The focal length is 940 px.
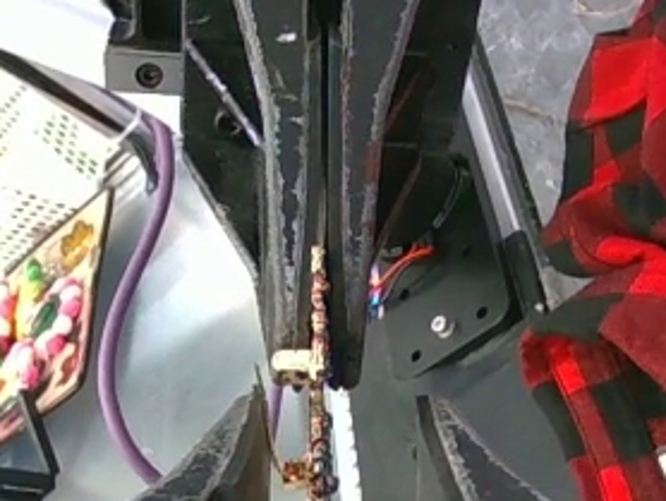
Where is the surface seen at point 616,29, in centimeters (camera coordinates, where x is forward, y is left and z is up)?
(46.8, -14.2, 11.0)

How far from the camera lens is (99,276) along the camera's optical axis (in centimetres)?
74.8

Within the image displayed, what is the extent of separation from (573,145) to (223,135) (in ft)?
0.922

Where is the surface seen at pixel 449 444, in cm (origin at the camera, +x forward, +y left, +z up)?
(11.8, -1.5, -2.5)

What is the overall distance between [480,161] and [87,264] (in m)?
0.390

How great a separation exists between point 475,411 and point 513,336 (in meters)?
0.037

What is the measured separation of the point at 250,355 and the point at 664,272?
287 millimetres

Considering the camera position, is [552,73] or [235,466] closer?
[235,466]

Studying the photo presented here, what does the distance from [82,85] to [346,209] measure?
0.650 metres

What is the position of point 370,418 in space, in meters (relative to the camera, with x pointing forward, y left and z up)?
(0.455, -0.018, -0.082)

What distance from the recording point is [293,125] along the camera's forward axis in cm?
14.8

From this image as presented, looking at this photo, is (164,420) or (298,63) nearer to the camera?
(298,63)

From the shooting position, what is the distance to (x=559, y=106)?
0.472 metres

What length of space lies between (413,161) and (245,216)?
0.043 metres

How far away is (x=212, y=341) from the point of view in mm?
604

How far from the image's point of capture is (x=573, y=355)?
14.74 inches

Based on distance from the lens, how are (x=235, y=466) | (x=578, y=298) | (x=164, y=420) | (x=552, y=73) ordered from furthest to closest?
(x=164, y=420) → (x=552, y=73) → (x=578, y=298) → (x=235, y=466)

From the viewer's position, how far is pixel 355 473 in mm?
442

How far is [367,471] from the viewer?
439 millimetres

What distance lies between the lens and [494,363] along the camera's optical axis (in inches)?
16.28

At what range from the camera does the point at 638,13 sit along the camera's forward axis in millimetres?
449

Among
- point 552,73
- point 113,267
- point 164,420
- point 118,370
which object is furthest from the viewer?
point 113,267

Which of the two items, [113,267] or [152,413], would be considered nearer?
[152,413]
